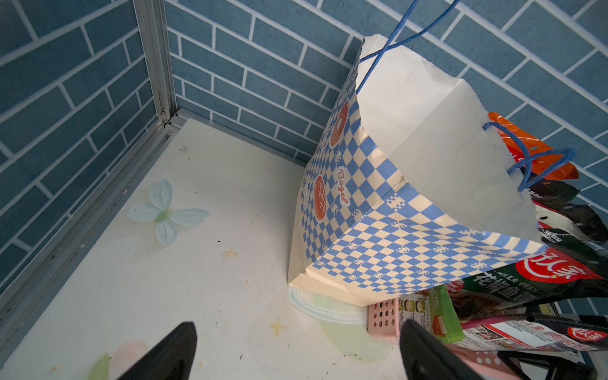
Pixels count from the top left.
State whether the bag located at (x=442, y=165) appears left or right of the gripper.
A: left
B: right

B

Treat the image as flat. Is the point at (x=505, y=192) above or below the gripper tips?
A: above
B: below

A

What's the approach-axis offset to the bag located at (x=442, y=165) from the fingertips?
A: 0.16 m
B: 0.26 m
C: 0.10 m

B

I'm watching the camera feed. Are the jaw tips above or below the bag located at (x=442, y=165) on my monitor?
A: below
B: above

A

